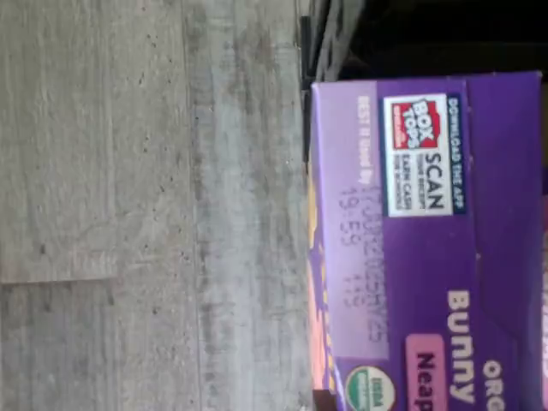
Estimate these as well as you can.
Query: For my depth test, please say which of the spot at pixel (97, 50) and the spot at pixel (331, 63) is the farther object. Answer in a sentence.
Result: Of the pair the spot at pixel (97, 50) and the spot at pixel (331, 63), the one farther out is the spot at pixel (97, 50).
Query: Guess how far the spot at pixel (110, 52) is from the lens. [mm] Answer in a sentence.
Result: The spot at pixel (110, 52) lies at roughly 389 mm from the camera.
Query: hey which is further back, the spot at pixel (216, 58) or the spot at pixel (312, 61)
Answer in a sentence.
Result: Between the spot at pixel (216, 58) and the spot at pixel (312, 61), the greater distance from the camera belongs to the spot at pixel (216, 58).
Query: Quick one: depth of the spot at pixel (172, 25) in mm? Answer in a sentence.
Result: The distance between the lens and the spot at pixel (172, 25) is 391 mm.
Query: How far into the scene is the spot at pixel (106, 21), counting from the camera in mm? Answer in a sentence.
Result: Relative to the camera, the spot at pixel (106, 21) sits at a depth of 390 mm.
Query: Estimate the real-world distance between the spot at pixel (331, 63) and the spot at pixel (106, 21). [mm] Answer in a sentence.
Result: Measured in 3D, the distance from the spot at pixel (331, 63) to the spot at pixel (106, 21) is 243 mm.
